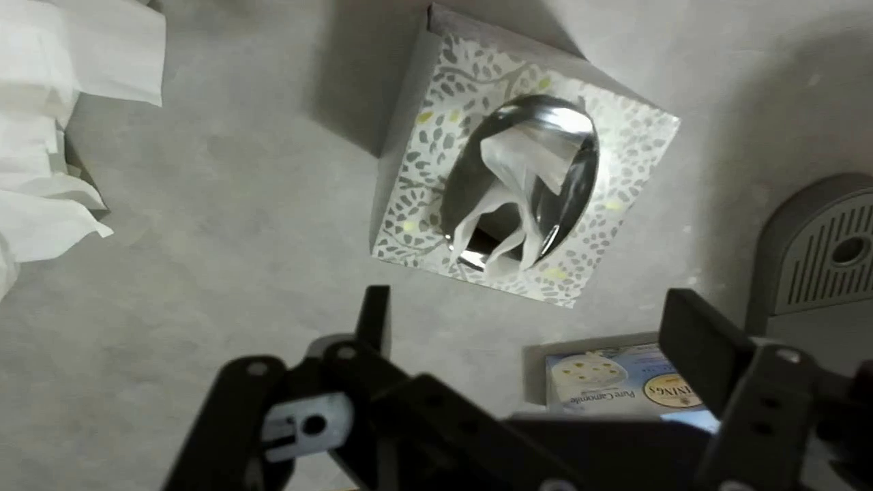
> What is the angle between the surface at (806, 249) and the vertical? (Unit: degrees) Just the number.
88
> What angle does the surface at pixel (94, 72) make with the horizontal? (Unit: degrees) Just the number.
17
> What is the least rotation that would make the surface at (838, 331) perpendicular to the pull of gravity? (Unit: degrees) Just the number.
87
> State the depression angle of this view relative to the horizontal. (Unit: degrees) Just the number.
58
